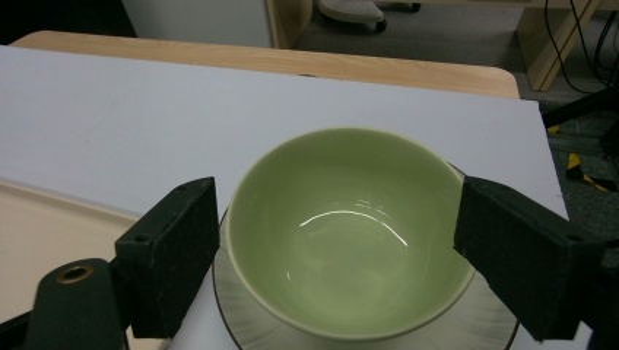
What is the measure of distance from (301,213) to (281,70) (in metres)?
0.26

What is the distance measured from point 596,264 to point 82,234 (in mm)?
293

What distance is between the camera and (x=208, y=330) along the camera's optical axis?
189 mm

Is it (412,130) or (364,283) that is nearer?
(364,283)

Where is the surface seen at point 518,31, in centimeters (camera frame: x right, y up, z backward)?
(100.1, 68.4, -150.0)

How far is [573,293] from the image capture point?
6.4cm

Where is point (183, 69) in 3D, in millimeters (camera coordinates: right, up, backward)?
(-161, 135, -404)

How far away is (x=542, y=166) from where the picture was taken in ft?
0.83

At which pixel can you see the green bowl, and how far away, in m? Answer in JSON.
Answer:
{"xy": [351, 235], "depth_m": 0.209}

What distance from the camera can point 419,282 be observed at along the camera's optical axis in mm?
179

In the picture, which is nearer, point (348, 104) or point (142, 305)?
point (142, 305)

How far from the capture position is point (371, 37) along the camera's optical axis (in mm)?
1612

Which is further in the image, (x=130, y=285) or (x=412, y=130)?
(x=412, y=130)

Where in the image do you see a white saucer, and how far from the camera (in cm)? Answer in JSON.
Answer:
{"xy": [241, 309], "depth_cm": 17.4}

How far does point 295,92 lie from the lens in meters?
0.35

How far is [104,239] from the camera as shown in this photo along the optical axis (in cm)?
23.6

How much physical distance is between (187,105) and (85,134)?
10.7 cm

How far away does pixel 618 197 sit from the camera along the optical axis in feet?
2.98

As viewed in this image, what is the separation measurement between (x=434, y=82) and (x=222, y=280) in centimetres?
32.4
